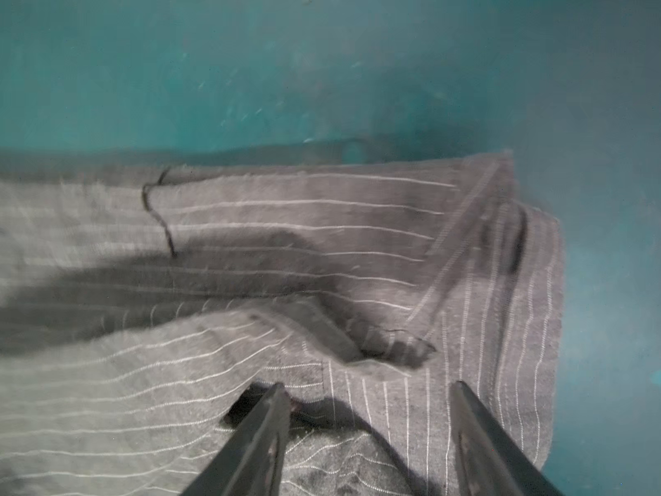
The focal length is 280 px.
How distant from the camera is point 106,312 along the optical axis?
168 millimetres

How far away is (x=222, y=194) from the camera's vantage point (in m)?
0.14

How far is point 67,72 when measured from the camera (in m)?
0.17

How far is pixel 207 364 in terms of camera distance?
0.15 m

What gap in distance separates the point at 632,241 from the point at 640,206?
0.02 metres

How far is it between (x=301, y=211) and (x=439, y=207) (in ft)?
0.21

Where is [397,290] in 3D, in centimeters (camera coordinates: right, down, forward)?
(3.4, 1.9, 13.4)

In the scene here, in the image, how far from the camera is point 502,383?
148 millimetres

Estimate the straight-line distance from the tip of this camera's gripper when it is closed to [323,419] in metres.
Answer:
0.10

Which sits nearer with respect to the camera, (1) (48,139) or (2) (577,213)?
(2) (577,213)

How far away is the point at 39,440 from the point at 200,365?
0.12 meters

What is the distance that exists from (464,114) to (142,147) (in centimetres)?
17.6

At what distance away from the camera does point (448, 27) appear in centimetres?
12.8

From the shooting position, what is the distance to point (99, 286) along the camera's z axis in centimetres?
17.2

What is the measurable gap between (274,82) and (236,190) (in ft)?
0.19

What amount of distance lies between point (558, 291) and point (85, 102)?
0.27 meters

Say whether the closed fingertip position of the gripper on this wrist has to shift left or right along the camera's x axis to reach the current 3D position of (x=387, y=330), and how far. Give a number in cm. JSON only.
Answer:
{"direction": "right", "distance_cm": 2.1}

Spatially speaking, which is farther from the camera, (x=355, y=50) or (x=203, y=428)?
(x=203, y=428)

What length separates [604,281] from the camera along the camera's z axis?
0.452 ft

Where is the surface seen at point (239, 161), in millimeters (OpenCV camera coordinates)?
(-49, -45, 158)

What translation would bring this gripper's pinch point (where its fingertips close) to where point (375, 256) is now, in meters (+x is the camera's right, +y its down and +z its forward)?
(0.013, -0.045, 0.038)

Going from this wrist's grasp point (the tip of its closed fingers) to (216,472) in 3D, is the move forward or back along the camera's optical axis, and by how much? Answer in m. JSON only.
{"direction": "back", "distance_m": 0.031}

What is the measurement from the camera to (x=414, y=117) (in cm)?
13.9

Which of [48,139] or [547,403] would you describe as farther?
[48,139]

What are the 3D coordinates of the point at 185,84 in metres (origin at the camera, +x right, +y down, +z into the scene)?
(-0.076, -0.082, 0.156)
